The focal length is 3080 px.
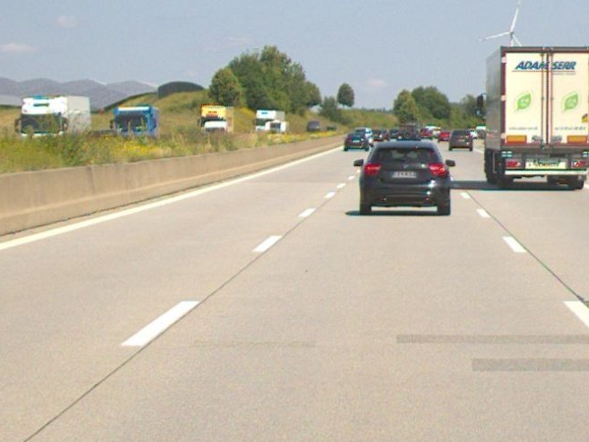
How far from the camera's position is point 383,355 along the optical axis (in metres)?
21.1

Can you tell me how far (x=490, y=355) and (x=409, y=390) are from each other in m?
2.88

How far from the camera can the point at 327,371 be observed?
19825mm

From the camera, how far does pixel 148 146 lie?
7088cm

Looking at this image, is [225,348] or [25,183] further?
[25,183]

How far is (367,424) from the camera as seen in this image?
1619 cm

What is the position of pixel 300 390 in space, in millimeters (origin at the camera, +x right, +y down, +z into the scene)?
(34, 1002, 18346)

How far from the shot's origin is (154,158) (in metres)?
69.9

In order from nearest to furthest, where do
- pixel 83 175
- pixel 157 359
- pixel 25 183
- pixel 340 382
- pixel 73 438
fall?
pixel 73 438 < pixel 340 382 < pixel 157 359 < pixel 25 183 < pixel 83 175

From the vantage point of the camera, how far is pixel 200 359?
20.8 m

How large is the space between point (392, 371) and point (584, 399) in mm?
2422

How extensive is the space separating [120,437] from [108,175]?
44424mm

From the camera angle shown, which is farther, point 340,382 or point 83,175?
point 83,175

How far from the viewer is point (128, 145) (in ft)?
219

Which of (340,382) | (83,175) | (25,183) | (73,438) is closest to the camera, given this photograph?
(73,438)

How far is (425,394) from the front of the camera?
1812 centimetres

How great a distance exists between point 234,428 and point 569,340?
719cm

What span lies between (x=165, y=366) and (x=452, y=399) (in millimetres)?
2936

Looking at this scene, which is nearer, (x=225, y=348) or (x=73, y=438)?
(x=73, y=438)

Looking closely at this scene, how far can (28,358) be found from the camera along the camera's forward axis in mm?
21033

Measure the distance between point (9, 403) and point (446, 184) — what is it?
40.3m

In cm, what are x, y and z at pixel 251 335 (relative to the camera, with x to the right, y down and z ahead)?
(-32, 86, 2333)

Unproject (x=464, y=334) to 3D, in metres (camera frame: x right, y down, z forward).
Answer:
(1.29, 0.86, 23.33)
